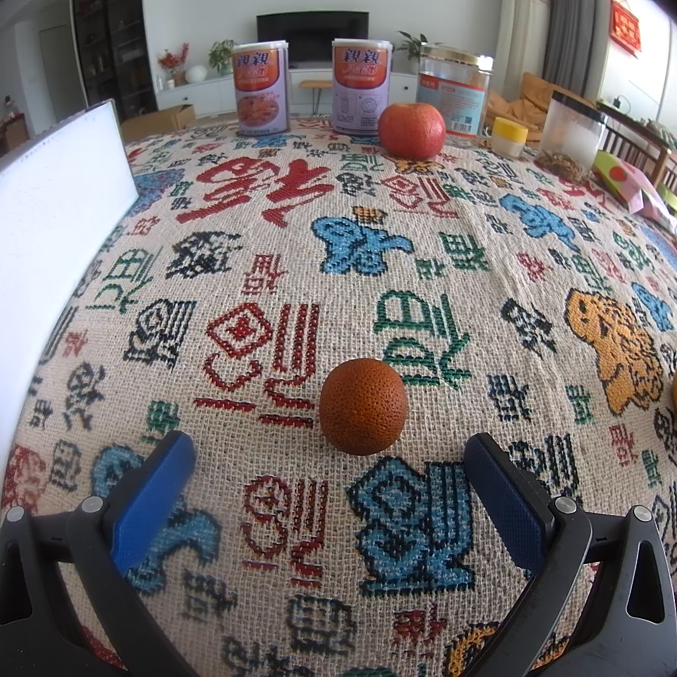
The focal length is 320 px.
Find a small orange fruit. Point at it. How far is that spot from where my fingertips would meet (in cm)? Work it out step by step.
Where the fingertips would meet: at (327, 429), depth ≈ 13.1 cm
Small orange fruit: at (362, 408), depth ≈ 9.2 cm
Forward = object depth − fingertip depth = 9.2 − 13.1 = -3.9 cm
Right of the fingertips ≈ 1.0 cm
Down from the fingertips ≈ -1.7 cm
Straight-line distance = √(forward² + right² + down²) = √((-3.9)² + 1.0² + (-1.7)²) = 4.4 cm
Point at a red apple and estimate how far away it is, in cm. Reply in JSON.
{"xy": [411, 130], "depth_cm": 23.7}
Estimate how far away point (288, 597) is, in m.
0.080
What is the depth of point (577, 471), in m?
0.099
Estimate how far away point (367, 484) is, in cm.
10.4
